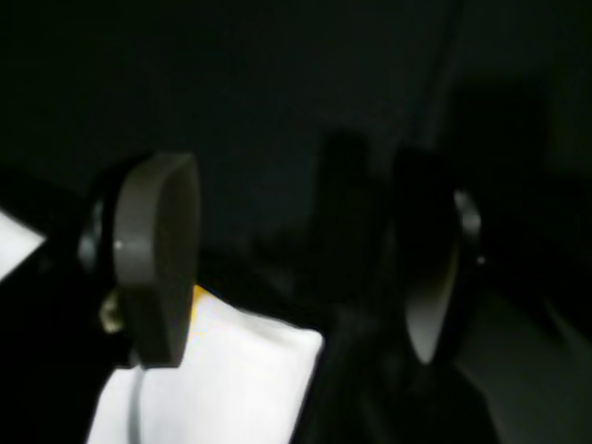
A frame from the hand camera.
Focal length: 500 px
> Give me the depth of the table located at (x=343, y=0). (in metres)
0.26m or so.
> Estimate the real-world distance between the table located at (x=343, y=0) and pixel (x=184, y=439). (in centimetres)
Looks like 23cm.
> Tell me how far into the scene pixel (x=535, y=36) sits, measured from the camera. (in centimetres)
Roughly 24cm.
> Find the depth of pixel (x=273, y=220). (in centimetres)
Around 25cm.
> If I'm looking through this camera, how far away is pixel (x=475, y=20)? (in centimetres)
I'd say 25cm.
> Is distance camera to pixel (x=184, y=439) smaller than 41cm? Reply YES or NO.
YES
